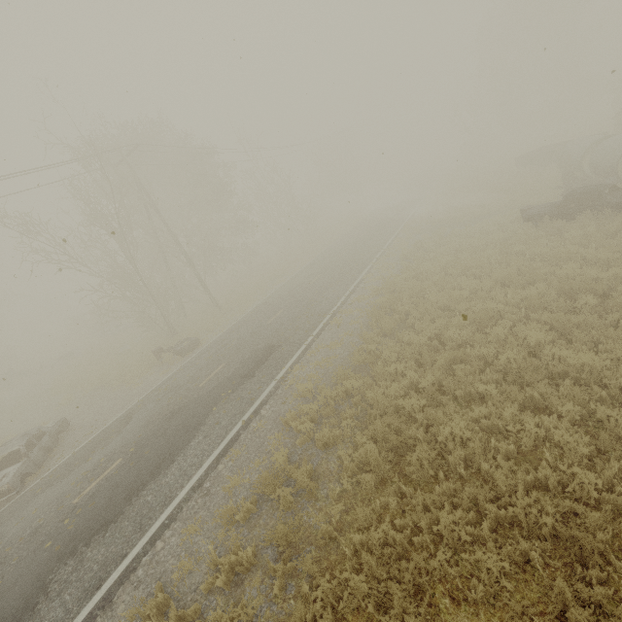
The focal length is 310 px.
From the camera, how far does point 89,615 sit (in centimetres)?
587

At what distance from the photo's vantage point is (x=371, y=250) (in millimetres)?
22250

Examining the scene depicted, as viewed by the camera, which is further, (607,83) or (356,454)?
(607,83)

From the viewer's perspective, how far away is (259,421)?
9469 mm

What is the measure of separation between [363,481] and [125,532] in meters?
5.72

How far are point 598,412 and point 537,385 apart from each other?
115 centimetres

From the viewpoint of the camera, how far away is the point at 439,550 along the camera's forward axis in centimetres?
466

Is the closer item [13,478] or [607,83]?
[13,478]

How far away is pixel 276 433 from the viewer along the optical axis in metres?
8.42

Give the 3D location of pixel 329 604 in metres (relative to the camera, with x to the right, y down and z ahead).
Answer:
(0.29, 4.48, 4.73)

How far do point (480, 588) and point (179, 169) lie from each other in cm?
3105

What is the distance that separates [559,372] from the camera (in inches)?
272

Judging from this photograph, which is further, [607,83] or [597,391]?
[607,83]

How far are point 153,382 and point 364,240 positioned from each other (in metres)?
18.6

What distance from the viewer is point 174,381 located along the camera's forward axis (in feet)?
46.6

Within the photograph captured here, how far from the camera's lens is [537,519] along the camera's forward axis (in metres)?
4.84

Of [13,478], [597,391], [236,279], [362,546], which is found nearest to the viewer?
[362,546]

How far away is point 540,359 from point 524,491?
372 cm

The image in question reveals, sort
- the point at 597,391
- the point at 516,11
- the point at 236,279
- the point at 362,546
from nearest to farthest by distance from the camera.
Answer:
the point at 362,546
the point at 597,391
the point at 236,279
the point at 516,11

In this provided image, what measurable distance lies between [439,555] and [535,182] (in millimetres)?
24876

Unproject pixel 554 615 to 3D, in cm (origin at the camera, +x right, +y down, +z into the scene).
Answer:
(299, 375, 382)

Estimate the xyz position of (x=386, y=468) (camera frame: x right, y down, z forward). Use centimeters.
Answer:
(151, 316, 622)
